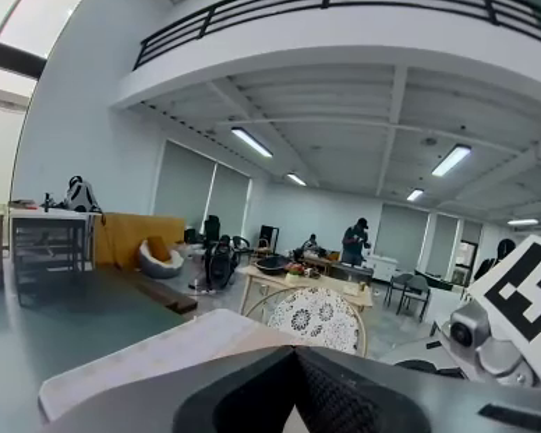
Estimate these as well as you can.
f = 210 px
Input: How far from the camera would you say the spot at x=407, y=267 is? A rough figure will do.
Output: 4.6m
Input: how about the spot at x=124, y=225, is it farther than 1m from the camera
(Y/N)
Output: Y
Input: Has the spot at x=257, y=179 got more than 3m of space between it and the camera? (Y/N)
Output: Y
